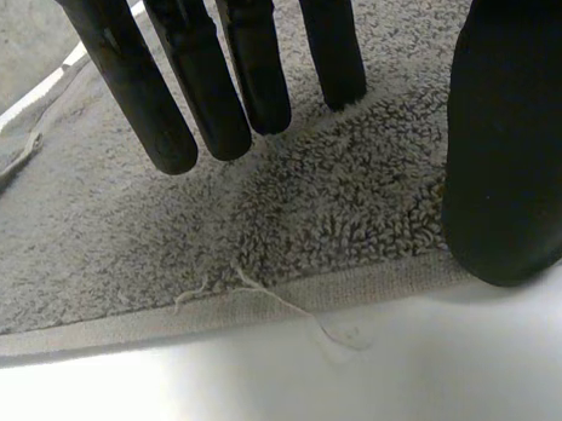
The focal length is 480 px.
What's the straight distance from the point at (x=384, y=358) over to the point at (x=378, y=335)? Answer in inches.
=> 0.2 inches.
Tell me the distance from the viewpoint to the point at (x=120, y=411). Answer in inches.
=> 4.7 inches.
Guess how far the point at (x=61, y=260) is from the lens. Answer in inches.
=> 7.3 inches.
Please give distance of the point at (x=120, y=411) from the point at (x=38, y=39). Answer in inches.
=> 23.6 inches.
